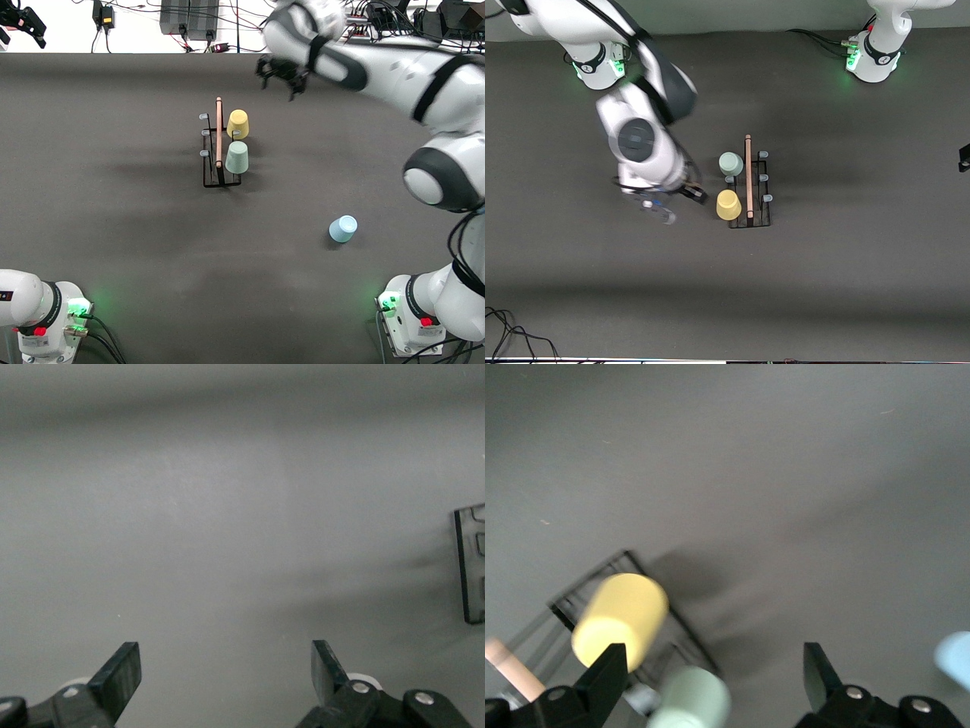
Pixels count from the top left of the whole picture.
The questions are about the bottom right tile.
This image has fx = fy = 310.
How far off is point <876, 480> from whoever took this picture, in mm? Roughly 391mm.
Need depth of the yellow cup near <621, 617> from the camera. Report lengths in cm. Roughly 27.5cm.
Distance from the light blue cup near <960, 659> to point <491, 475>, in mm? Roughly 649mm.
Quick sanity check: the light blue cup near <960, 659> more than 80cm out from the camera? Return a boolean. False
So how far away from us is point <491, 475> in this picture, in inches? Roughly 14.5in.
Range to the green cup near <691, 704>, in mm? Roughly 295mm.
